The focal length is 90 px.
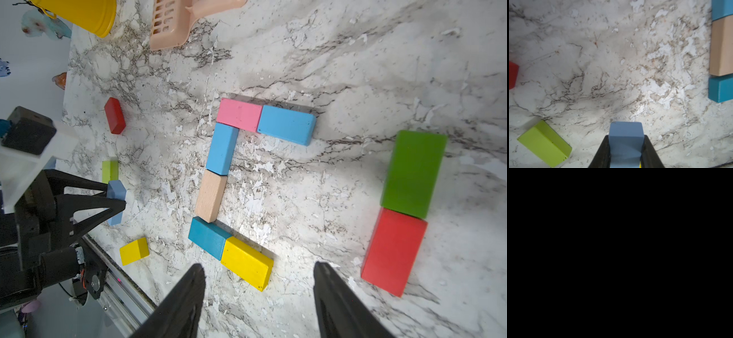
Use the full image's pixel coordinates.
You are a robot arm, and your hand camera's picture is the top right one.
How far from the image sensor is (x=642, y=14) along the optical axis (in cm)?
10.6

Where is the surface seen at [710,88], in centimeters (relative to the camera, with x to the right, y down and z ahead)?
(12.4, 0.6, 12.5)

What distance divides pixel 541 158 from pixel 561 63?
128mm

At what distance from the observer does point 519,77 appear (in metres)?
0.119

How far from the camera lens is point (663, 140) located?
0.154 metres

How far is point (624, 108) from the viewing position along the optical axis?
0.135m

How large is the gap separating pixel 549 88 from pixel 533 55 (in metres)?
0.039

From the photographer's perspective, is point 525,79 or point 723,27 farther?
point 525,79

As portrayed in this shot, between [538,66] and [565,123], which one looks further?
[565,123]

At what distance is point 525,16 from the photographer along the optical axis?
10.3 centimetres

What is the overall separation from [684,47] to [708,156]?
0.643 feet

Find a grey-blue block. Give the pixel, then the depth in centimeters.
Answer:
[625, 131], 7.5 centimeters

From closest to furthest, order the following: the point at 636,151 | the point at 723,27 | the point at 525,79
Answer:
the point at 636,151 < the point at 723,27 < the point at 525,79

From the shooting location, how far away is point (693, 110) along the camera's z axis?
139mm

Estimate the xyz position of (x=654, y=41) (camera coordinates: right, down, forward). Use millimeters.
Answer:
(41, -48, 113)

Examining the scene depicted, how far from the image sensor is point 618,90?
12.8 cm

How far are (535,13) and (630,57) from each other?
0.358ft

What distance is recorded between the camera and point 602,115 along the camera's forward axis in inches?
5.40
